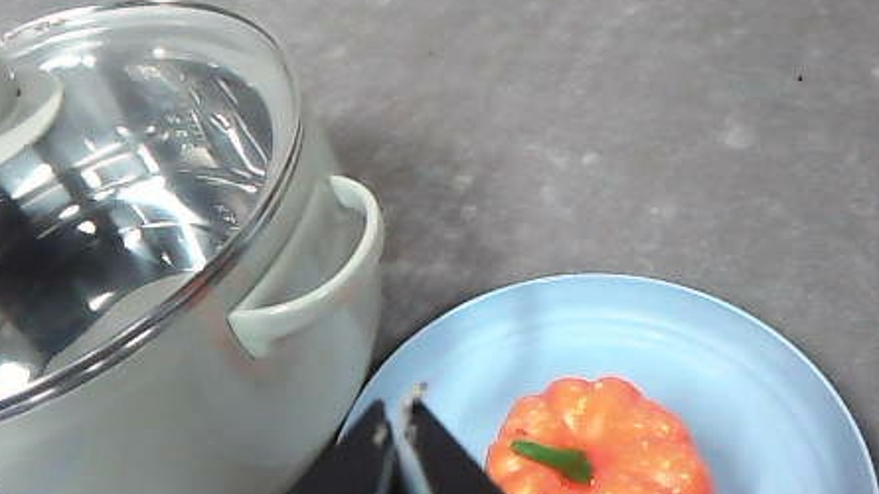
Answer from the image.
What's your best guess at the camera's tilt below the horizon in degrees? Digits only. 45
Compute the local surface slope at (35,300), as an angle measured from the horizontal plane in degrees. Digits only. 73
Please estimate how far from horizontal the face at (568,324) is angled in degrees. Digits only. 40
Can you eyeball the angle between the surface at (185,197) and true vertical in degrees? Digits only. 24
